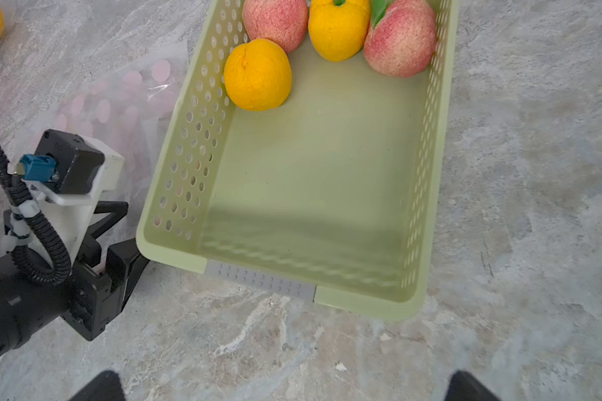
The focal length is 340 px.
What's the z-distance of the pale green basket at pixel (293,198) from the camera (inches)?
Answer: 13
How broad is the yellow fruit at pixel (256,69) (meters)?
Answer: 0.07
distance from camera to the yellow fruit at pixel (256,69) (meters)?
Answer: 0.33
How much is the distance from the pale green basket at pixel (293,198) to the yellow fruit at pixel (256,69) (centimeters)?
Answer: 12
